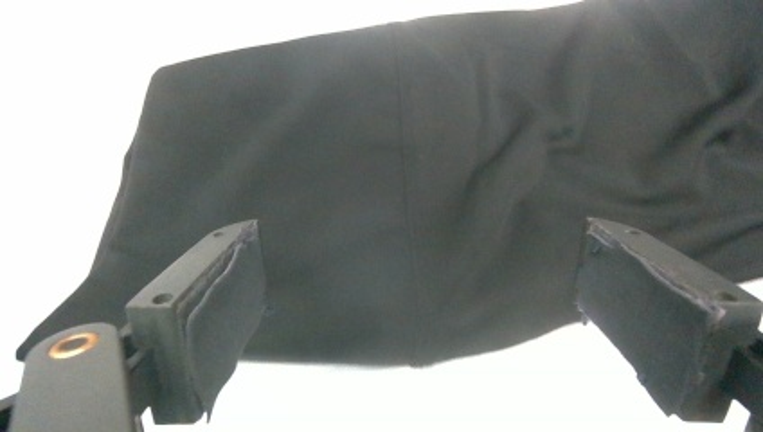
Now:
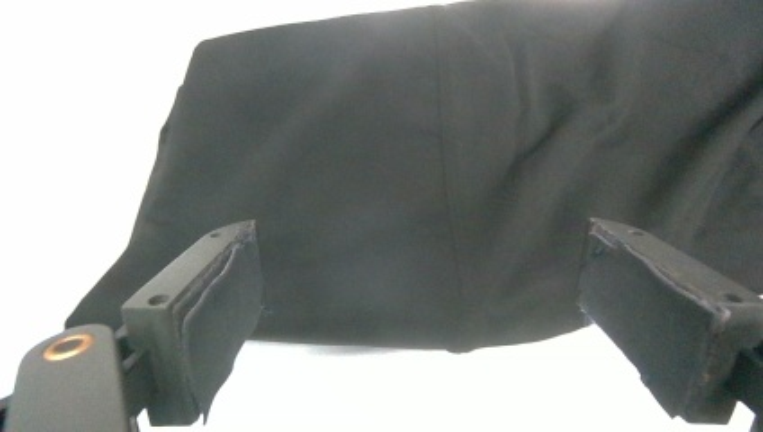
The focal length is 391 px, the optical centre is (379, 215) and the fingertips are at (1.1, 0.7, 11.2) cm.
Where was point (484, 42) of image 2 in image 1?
[445, 56]
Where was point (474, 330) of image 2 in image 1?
[434, 343]
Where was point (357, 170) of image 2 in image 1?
[322, 183]
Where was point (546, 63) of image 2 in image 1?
[505, 76]
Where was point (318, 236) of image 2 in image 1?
[286, 250]
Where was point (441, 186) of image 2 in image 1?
[403, 197]
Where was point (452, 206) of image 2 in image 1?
[412, 217]
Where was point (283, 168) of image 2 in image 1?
[250, 184]
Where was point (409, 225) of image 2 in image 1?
[372, 237]
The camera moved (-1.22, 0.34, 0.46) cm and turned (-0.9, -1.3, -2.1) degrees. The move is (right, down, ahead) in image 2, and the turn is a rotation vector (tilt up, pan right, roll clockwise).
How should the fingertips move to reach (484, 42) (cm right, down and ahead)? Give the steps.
In image 1: (445, 56)
Lens distortion: small
Corrected for the turn = (445, 56) rotated by (0.9, 1.3, 2.1) degrees = (461, 51)
Shift in x = 461 - 484 = -23 px
Pixels from centre = 461 - 379 = 82 px
Depth = (focal length * move right - pixels from centre * move ahead) / shift = (391 * (-1.22) - 82 * 0.46) / (-23) = (-477.02 - 37.72) / (-23) = -514.74 / (-23) = 22.4 cm
Right of the camera = (x - centre x) * depth / focal length = (484 - 379) * 22.4 / 391 = 6.0 cm
Down from the camera = (y - centre y) * depth / focal length = (42 - 215) * 22.4 / 391 = -9.9 cm
Offset = (right, down, depth) - fingertips = (6.0, -9.9, 22.4) - (1.1, 0.7, 11.2) = (4.9, -10.6, 11.2) cm
Between the fingers? no
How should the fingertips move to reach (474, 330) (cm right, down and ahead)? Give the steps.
In image 1: (434, 343)
Lens distortion: small
Corrected for the turn = (434, 343) rotated by (0.9, 1.3, 2.1) degrees = (438, 339)
Shift in x = 438 - 474 = -36 px
Pixels from centre = 438 - 379 = 59 px
Depth = (focal length * move right - pixels from centre * move ahead) / shift = (391 * (-1.22) - 59 * 0.46) / (-36) = (-477.02 - 27.14) / (-36) = -504.16 / (-36) = 14.0 cm
Right of the camera = (x - centre x) * depth / focal length = (474 - 379) * 14.0 / 391 = 3.4 cm
Down from the camera = (y - centre y) * depth / focal length = (330 - 215) * 14.0 / 391 = 4.1 cm
Offset = (right, down, depth) - fingertips = (3.4, 4.1, 14.0) - (1.1, 0.7, 11.2) = (2.3, 3.4, 2.8) cm
Between the fingers? no
